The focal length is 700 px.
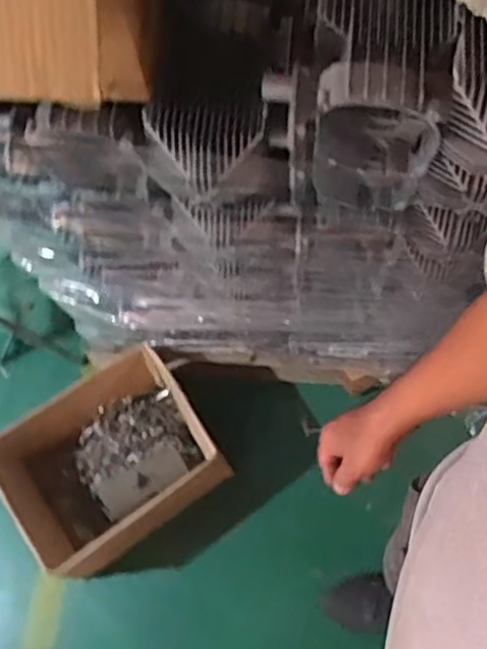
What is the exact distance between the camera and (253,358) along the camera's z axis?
147.6 centimetres

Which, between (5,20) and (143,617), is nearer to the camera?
(5,20)

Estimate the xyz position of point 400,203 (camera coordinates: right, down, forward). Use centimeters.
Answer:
(17.8, -13.4, 77.1)

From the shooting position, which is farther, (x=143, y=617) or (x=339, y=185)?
(x=143, y=617)

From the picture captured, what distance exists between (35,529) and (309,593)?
53.5 cm

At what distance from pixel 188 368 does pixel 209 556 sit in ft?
1.28

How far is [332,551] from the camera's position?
142.8 centimetres

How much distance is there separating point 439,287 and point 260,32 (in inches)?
15.43

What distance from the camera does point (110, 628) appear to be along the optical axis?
1.44 metres

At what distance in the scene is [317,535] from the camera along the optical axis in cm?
144.2

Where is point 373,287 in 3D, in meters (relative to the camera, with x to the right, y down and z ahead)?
(0.187, -0.050, 0.977)

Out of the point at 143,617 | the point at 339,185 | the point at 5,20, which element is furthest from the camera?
the point at 143,617

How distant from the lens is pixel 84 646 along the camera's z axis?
1.45 meters

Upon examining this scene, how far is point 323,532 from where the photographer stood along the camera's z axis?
4.738 feet

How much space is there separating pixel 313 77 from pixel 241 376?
1.01 meters

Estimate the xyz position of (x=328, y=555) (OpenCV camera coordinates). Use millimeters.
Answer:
(180, 479, 1423)

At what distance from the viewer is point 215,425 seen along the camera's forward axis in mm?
1561

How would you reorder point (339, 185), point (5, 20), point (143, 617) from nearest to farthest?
1. point (5, 20)
2. point (339, 185)
3. point (143, 617)

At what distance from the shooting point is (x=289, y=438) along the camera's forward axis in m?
1.58

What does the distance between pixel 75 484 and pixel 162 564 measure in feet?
0.80

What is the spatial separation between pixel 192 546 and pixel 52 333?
0.56 metres

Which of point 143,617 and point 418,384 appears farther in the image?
point 143,617

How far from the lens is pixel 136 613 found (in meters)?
1.43
